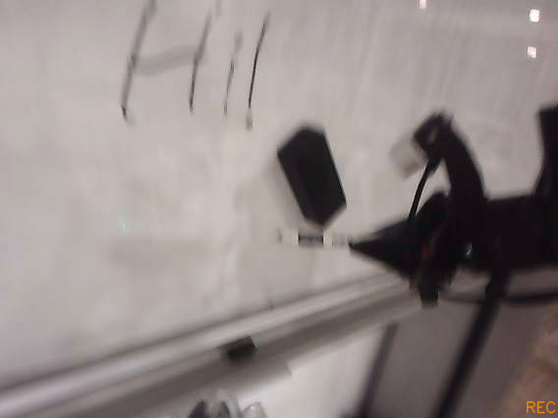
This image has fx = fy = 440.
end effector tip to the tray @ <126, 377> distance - 38.6 cm.
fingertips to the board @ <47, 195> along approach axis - 23.5 cm.
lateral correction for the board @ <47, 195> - Left.
